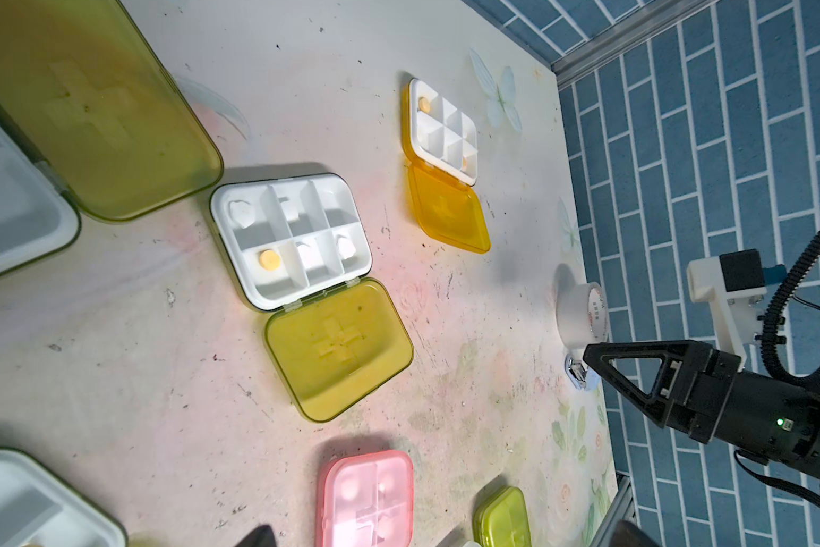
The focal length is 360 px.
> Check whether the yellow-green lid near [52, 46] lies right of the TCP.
nope
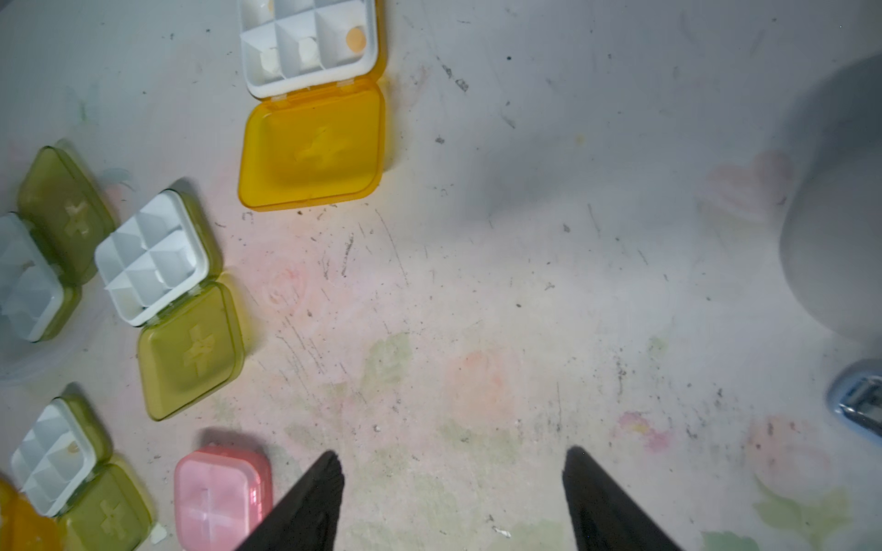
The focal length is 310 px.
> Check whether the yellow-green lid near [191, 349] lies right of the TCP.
nope
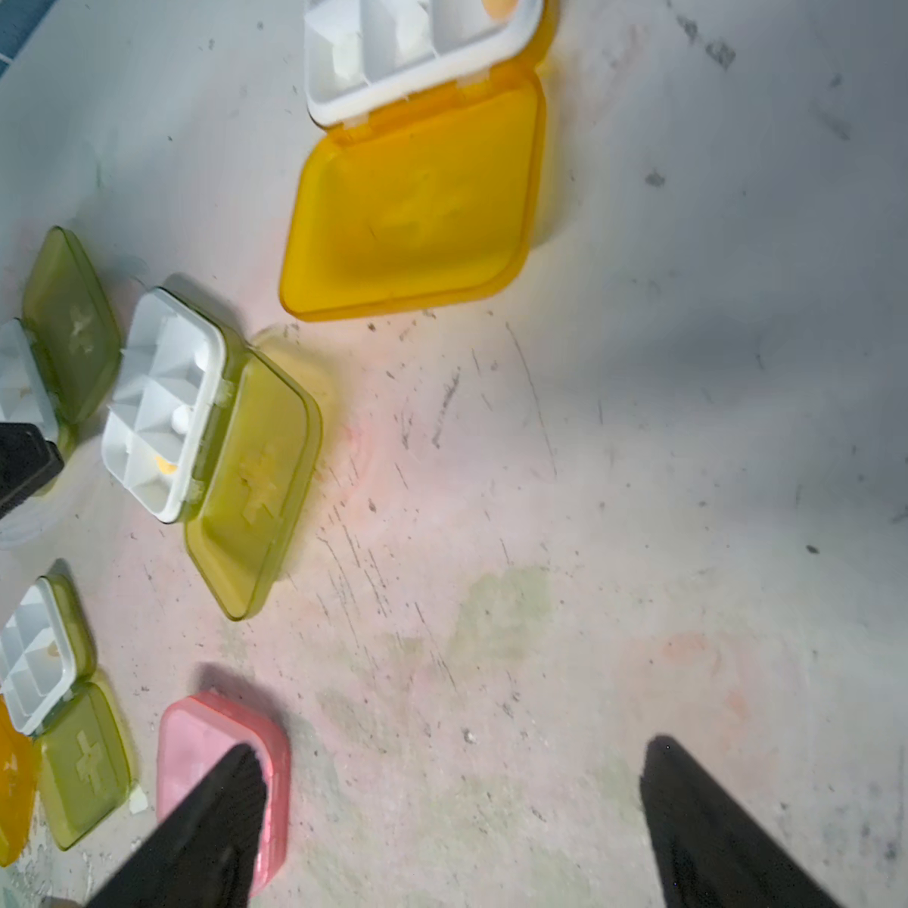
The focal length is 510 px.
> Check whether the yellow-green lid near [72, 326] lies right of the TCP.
nope
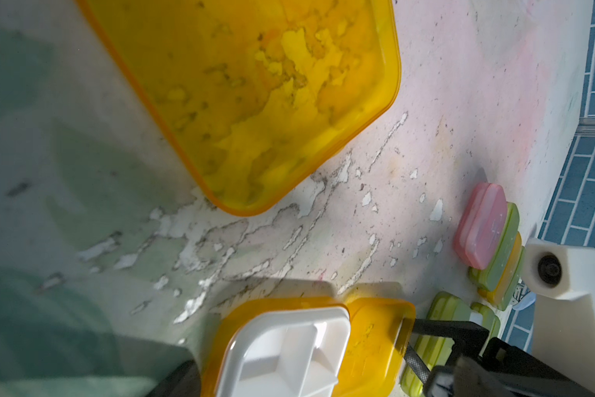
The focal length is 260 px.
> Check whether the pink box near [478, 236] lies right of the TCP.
yep
